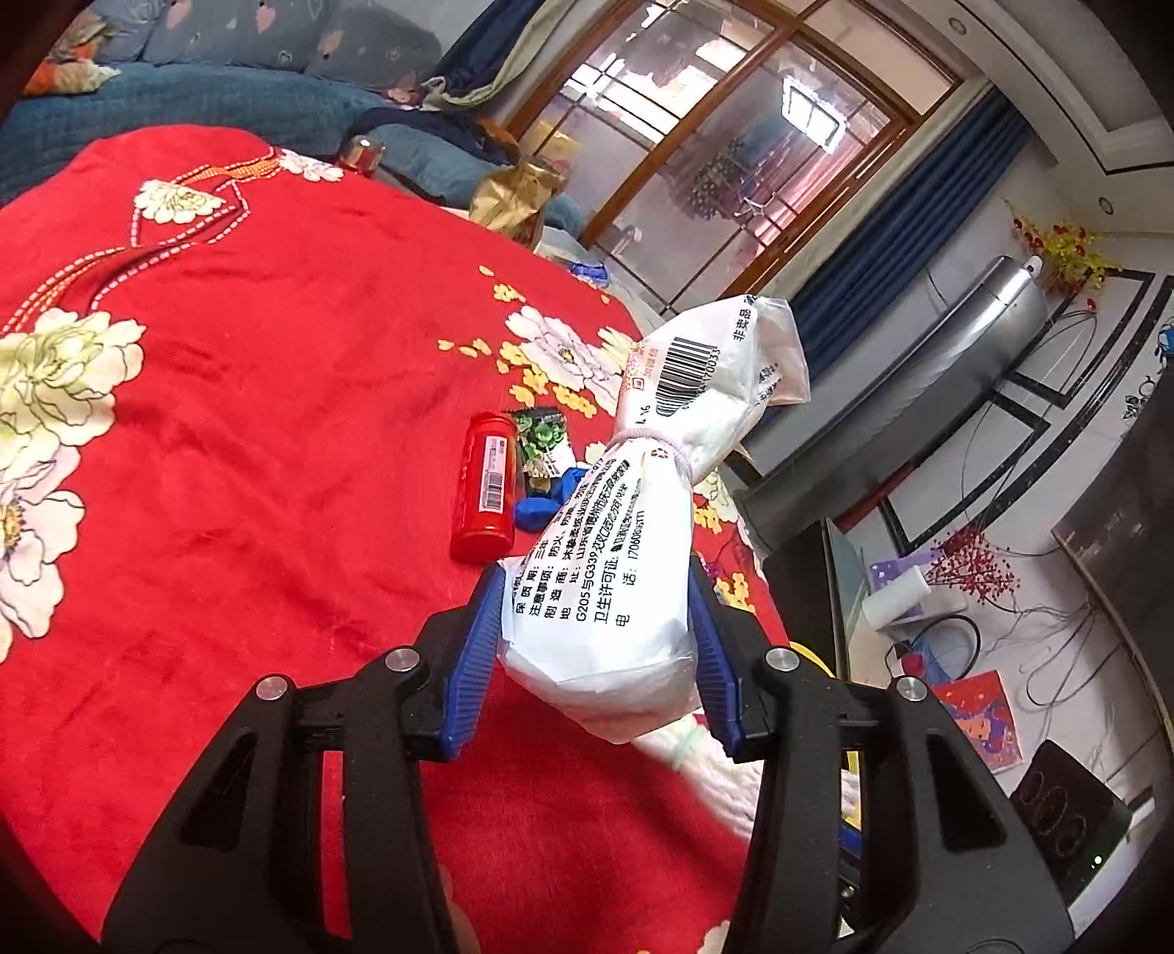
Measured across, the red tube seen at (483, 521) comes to 1.2 inches.
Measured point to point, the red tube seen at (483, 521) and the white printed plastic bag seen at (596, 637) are 5.2 inches apart.
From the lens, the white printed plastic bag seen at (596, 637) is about 3.8 inches away.
